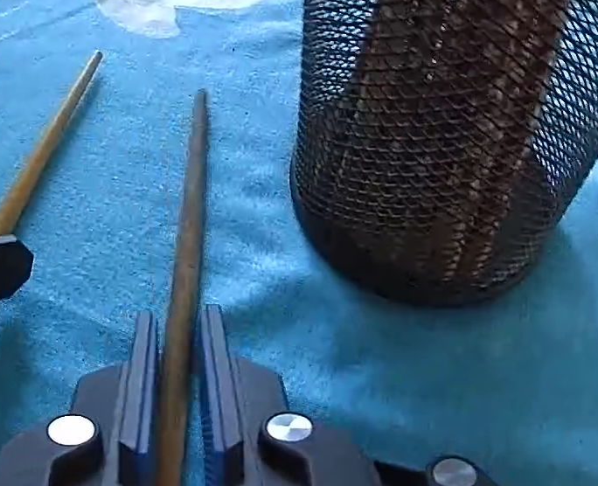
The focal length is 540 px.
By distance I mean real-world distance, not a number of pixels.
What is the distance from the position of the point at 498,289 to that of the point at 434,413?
1.49 inches

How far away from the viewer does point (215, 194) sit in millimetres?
155

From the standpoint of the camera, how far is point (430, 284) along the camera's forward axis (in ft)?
0.43

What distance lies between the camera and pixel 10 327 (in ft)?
0.41

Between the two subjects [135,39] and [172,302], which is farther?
[135,39]

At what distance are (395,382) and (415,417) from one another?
0.033 feet

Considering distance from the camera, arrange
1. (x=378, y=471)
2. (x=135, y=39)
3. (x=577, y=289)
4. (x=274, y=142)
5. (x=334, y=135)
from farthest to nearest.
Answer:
1. (x=135, y=39)
2. (x=274, y=142)
3. (x=577, y=289)
4. (x=334, y=135)
5. (x=378, y=471)

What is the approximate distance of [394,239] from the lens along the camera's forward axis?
0.13 metres

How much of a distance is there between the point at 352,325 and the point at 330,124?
0.05m

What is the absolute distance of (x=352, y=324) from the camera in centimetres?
13.4

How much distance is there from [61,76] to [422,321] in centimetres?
15.3

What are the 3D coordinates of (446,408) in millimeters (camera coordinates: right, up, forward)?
(37, -40, 123)

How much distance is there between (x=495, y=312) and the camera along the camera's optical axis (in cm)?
13.8

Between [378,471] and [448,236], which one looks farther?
[448,236]

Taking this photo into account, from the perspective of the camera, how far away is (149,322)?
11.2 cm

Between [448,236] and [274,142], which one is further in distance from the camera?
[274,142]

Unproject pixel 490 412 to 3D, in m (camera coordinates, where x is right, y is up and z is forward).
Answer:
(0.049, -0.041, 0.123)

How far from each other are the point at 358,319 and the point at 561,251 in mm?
69

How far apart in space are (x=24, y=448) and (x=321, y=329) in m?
0.08

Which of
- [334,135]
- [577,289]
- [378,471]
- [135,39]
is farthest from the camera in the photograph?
[135,39]

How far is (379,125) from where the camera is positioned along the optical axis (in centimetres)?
10.6

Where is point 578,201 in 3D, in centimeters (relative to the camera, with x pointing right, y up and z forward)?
(9.4, 1.1, 16.1)

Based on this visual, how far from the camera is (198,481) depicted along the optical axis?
11.1 centimetres
